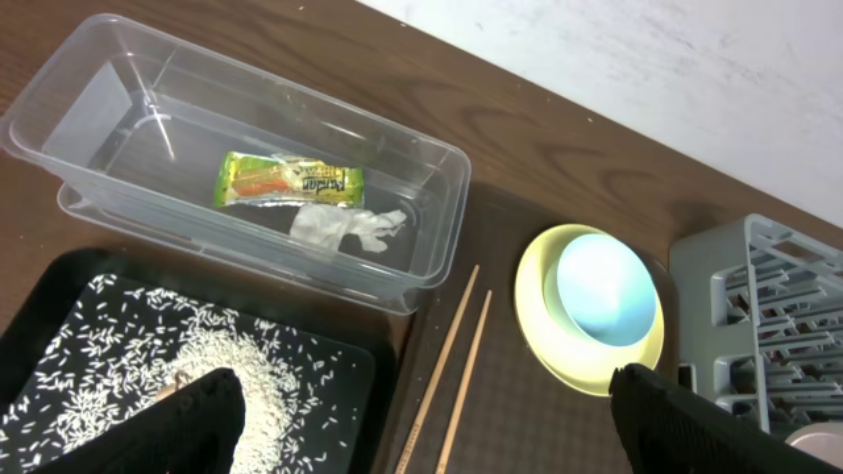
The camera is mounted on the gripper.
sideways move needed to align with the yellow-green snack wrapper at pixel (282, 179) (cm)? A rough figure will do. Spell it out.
Fourteen centimetres to the left.
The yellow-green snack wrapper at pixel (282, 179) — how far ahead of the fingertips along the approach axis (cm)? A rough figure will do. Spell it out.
Thirty-two centimetres.
